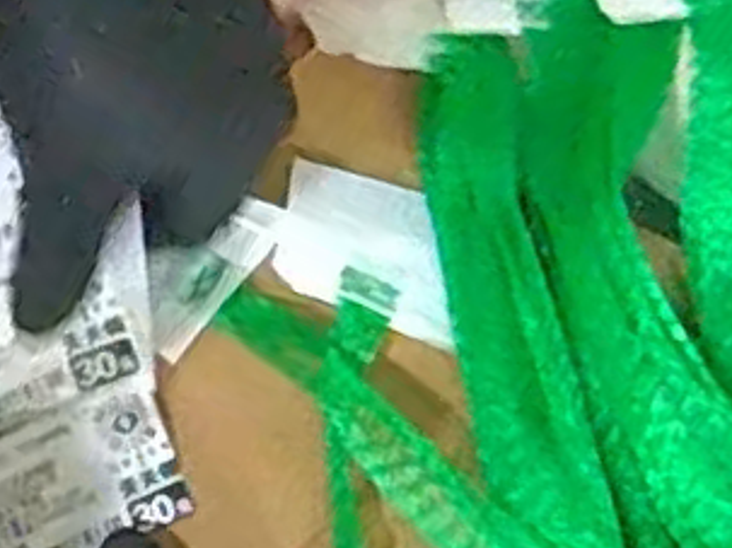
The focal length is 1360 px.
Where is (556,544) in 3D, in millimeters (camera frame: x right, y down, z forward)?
(44, 64, 335)

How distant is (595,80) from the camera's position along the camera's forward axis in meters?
0.359

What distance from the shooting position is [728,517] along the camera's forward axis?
34.4 centimetres

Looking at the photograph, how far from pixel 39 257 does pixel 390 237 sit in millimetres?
93

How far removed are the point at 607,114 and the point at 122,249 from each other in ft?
0.416

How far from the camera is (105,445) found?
34.6 centimetres

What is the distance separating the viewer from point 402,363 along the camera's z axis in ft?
1.215

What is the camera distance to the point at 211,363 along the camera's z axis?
1.164 ft

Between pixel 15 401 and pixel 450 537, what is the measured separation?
11.2 cm

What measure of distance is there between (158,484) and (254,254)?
0.215ft

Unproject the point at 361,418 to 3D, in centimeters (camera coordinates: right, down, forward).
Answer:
(-0.2, 3.6, 34.6)

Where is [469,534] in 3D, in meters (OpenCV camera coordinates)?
(0.024, 0.062, 0.337)

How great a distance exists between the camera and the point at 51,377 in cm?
33.8

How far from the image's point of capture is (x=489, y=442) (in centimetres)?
34.7

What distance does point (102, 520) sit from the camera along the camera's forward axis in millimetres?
348

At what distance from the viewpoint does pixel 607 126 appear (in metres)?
0.351

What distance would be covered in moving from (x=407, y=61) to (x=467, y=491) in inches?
4.35
